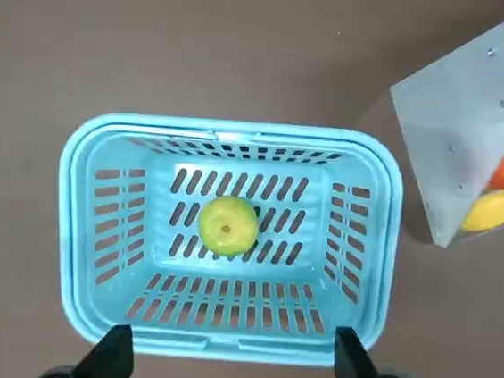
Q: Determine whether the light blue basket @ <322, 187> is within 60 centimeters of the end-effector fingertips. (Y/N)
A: Y
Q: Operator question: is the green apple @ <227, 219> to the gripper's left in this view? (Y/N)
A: Y
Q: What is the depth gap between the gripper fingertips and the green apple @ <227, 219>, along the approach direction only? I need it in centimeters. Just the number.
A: 29
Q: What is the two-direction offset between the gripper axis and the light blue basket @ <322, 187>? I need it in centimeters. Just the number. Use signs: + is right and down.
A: 10, -5
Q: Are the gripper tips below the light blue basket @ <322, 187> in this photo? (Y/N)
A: Y
